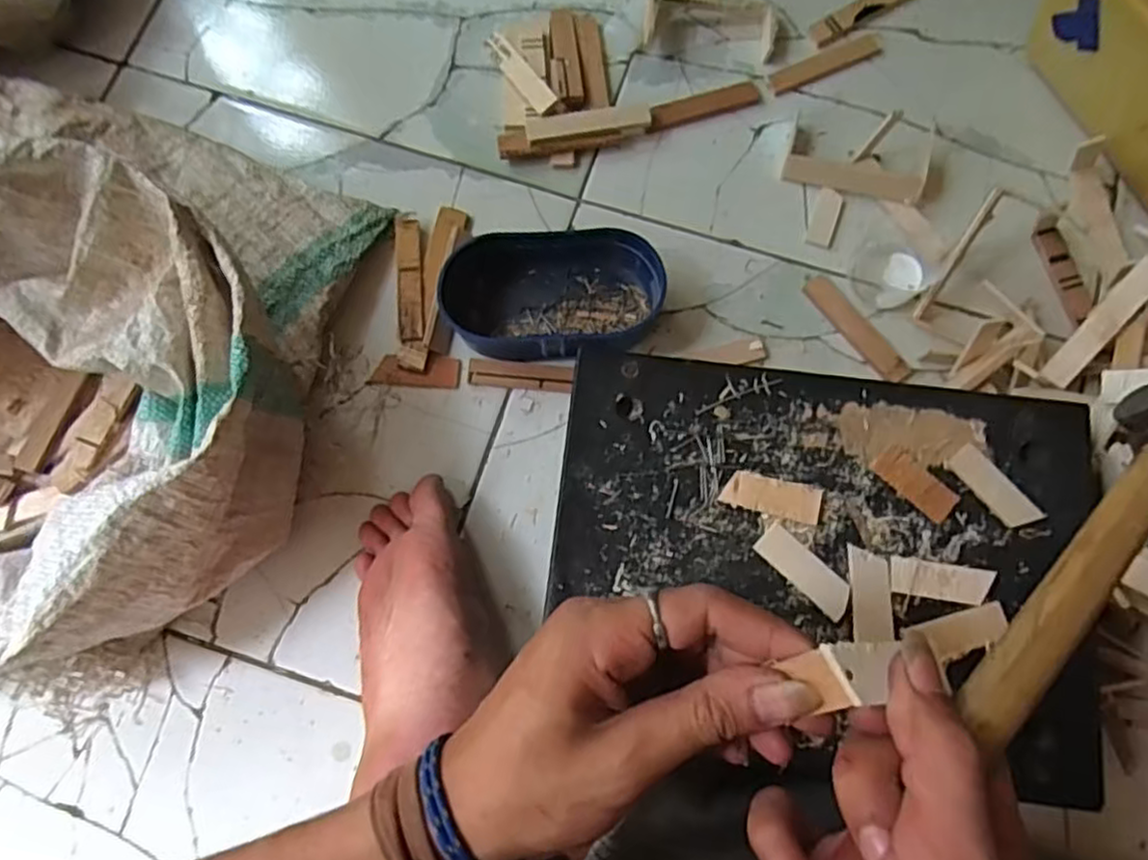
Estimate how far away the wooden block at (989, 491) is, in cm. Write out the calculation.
Edges: (956, 451), (1030, 524)
True size ≈ 5.4 cm
Apparent size = √((1030 - 956)² + (524 - 451)²) = 104 px
Focal length ≈ 700 px
Distance from the camera = focal length × true size / apparent size = 700 × 5.4 / 104 = 36.3 cm
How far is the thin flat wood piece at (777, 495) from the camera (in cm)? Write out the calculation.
Edges: (723, 488), (820, 509)
True size ≈ 5.2 cm
Apparent size = √((820 - 723)² + (509 - 488)²) = 99 px
Distance from the camera = focal length × true size / apparent size = 700 × 5.2 / 99 = 36.8 cm
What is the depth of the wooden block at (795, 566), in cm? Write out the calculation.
Edges: (763, 534), (847, 609)
True size ≈ 5.7 cm
Apparent size = √((847 - 763)² + (609 - 534)²) = 113 px
Distance from the camera = focal length × true size / apparent size = 700 × 5.7 / 113 = 35.3 cm
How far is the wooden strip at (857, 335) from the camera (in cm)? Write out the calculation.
Edges: (808, 278), (904, 380)
True size ≈ 10.4 cm
Apparent size = √((904 - 808)² + (380 - 278)²) = 140 px
Distance from the camera = focal length × true size / apparent size = 700 × 10.4 / 140 = 52.0 cm
